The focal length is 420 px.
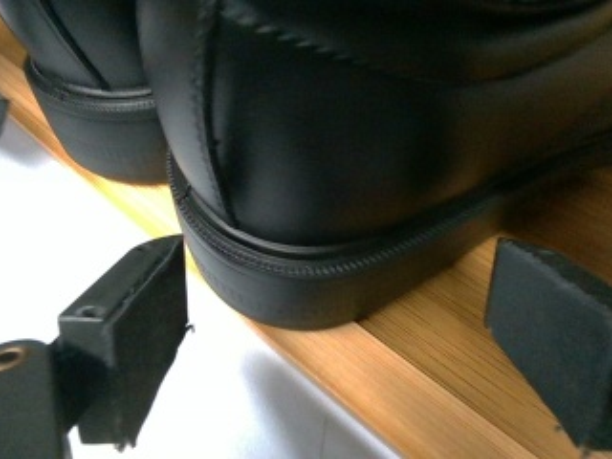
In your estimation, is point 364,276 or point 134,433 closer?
point 134,433

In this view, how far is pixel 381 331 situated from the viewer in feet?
0.418

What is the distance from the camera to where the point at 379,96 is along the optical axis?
71 millimetres

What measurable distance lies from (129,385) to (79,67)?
4.11 inches

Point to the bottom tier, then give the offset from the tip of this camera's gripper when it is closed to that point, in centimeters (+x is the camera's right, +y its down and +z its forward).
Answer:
(561, 205), offset (8.5, -1.5, 3.7)

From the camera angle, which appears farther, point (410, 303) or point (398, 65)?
point (410, 303)

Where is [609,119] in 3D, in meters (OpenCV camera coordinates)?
(0.081, -0.029, 0.112)

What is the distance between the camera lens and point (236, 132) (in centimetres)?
7.7

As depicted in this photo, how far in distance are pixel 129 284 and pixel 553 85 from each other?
9.2 cm

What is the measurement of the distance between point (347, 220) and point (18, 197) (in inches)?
5.90

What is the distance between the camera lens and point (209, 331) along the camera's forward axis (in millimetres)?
134

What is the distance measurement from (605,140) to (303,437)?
0.396 ft

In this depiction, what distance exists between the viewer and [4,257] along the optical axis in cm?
15.4

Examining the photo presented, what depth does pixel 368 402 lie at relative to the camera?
11.3 centimetres

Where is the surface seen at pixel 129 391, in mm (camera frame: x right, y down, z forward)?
(-29, 27, 68)

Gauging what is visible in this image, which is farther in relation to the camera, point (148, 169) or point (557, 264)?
point (148, 169)

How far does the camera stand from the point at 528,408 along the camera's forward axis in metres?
0.114

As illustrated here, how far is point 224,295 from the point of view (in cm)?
10.3
